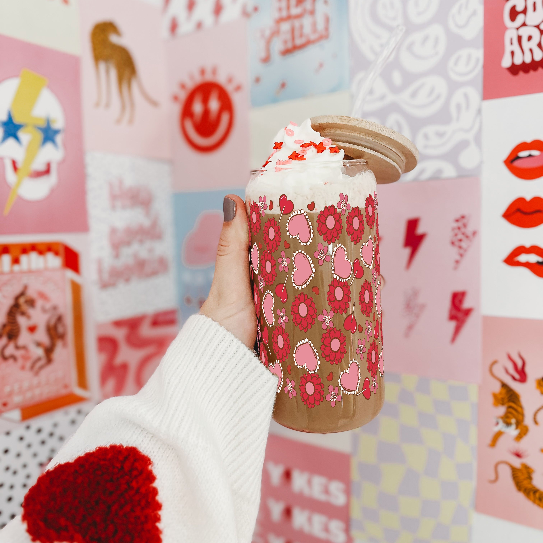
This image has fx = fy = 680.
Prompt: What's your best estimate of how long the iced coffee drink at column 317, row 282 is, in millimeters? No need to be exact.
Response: Approximately 162 mm.

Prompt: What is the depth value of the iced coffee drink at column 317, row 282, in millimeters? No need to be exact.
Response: The camera is 351 mm from the iced coffee drink at column 317, row 282.

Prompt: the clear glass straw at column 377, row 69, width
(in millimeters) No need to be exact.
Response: I'd say 7 mm.

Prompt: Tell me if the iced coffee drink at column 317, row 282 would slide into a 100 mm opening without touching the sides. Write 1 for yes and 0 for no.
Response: 1

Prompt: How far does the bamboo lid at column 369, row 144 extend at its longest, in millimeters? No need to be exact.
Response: I'd guess 59 mm.

